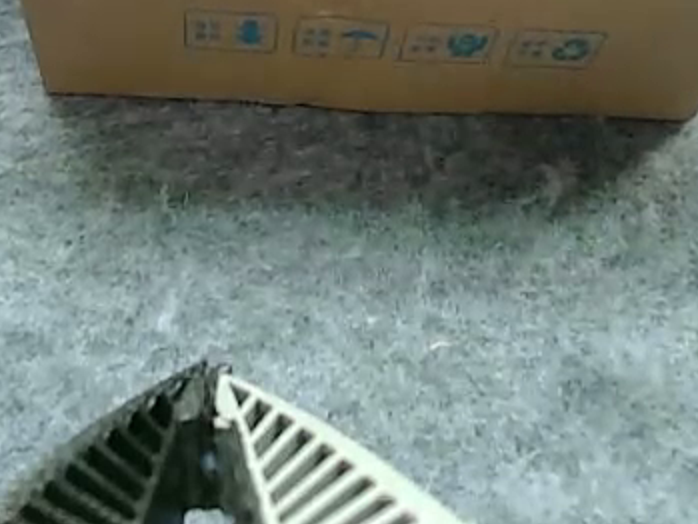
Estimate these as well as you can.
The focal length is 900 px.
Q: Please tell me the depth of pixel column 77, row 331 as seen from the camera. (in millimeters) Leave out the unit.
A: 176
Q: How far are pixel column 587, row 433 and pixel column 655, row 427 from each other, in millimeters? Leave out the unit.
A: 14
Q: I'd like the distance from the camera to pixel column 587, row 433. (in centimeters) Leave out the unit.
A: 18.3
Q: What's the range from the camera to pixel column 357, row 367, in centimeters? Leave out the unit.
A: 18.1
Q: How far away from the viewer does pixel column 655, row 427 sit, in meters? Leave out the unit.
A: 0.185
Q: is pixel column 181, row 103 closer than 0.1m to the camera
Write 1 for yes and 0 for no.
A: 0
